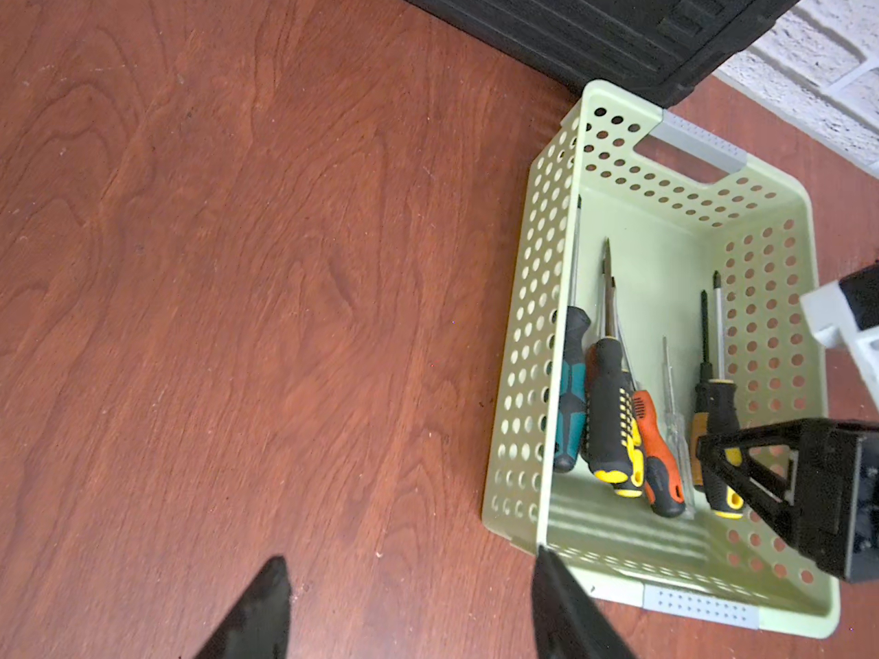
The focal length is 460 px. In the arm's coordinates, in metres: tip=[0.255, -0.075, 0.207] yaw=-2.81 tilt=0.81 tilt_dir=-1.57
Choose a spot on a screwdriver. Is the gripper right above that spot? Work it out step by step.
Screwdriver: pixel (570, 428)
Going straight down, the gripper lands at: (310, 486)
Error right in the image ≈ 0.161 m
Error up in the image ≈ 0.032 m
Image right, in the arm's axes = (cos(yaw), sin(yaw)) = (cos(-2.81), sin(-2.81)) = (-0.946, -0.326)
Image up, in the arm's axes = (-sin(yaw), cos(yaw)) = (0.326, -0.946)
Move = error right * image right + error up * image up = 0.161 * (-0.946, -0.326) + 0.032 * (0.326, -0.946) = (-0.142, -0.083) m
New position = tip + move = (0.255, -0.075) + (-0.142, -0.083) = (0.113, -0.158) m
Length of the move = sqrt((-0.142)^2 + (-0.083)^2) = 0.164 m
Lined up (within 0.02 m)? 0.164 >= 0.02, so no
